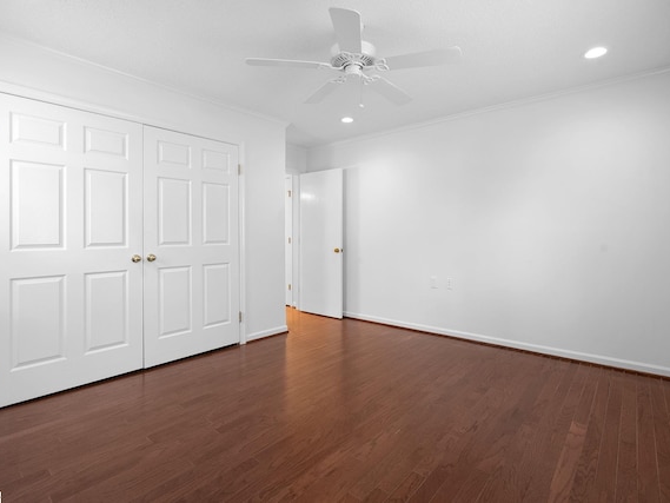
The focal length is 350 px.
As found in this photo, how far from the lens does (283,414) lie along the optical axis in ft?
7.70

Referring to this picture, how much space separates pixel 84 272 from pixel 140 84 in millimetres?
1673

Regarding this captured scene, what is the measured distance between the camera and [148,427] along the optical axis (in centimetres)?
222

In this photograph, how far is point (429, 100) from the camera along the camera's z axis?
11.7 ft

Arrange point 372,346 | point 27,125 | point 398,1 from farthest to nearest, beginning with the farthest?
point 372,346 > point 27,125 > point 398,1

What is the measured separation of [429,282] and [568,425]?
2.28 m

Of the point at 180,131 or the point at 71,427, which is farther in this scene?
the point at 180,131

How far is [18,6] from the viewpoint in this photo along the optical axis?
7.06 ft

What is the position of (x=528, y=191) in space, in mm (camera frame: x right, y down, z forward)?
(1979, -614, 3535)

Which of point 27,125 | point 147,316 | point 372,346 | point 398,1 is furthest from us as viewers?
point 372,346

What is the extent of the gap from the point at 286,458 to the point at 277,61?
2347 mm

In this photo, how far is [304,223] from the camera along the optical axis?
548cm

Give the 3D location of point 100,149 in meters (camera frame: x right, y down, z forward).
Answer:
(-1.88, -0.82, 2.87)

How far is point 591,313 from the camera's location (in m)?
3.21

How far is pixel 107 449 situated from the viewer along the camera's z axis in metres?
1.98

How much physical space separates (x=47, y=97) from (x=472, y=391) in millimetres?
3842

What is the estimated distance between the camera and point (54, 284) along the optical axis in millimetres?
2665

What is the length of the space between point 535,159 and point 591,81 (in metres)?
0.77

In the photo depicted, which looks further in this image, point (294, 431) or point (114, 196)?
point (114, 196)

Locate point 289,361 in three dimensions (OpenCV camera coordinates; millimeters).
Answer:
(-436, 1049, 3366)

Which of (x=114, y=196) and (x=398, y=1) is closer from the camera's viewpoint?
(x=398, y=1)

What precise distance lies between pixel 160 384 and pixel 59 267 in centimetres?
117

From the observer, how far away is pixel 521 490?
161cm
